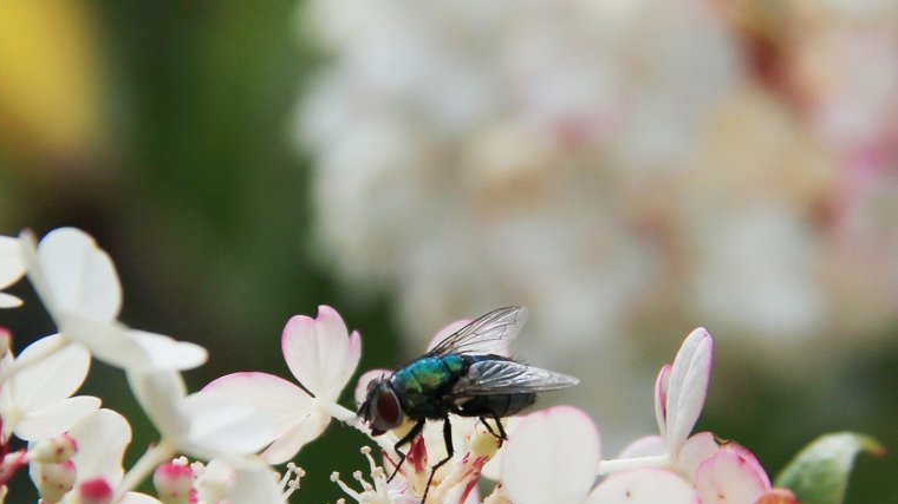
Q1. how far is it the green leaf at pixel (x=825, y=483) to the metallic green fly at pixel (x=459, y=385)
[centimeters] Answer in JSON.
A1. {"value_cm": 2.2}

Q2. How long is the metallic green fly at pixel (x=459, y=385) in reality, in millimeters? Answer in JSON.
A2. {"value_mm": 11}

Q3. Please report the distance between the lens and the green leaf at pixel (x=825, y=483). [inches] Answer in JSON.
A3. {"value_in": 5.2}

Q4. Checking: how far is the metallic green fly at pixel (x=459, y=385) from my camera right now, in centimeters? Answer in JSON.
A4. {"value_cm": 12.5}

